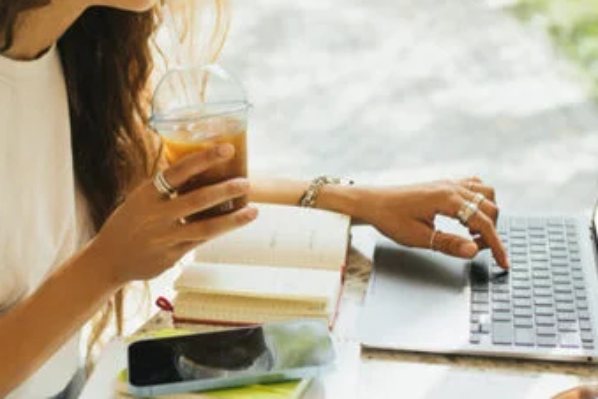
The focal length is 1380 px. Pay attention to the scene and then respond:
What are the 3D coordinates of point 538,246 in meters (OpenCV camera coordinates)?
(0.30, 0.06, 1.72)

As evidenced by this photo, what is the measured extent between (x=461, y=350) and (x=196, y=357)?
0.29m

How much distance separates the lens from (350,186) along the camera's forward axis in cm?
178

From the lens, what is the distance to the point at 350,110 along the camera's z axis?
2.55 m

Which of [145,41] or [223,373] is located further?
[145,41]

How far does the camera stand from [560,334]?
148cm

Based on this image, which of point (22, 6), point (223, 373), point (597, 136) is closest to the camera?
point (223, 373)

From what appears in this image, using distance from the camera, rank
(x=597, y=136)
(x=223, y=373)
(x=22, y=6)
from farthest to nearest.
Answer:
(x=597, y=136) → (x=22, y=6) → (x=223, y=373)

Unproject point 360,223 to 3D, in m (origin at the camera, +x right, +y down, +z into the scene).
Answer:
(0.08, 0.03, 1.75)

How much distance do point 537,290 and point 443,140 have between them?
37.4 inches

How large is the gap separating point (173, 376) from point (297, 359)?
0.39 ft

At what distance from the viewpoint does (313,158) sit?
103 inches

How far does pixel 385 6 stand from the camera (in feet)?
8.10

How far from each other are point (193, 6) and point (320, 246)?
44 cm

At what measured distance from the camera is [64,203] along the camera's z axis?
1696 mm

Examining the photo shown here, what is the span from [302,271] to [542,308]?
268 millimetres

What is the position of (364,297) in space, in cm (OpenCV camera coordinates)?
(7, 11, 159)

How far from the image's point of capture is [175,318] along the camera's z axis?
4.91 ft

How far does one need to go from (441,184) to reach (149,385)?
56cm

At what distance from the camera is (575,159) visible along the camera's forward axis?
2.42m

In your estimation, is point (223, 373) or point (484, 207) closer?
point (223, 373)

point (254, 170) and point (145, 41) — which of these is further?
point (254, 170)

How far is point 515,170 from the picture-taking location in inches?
97.6
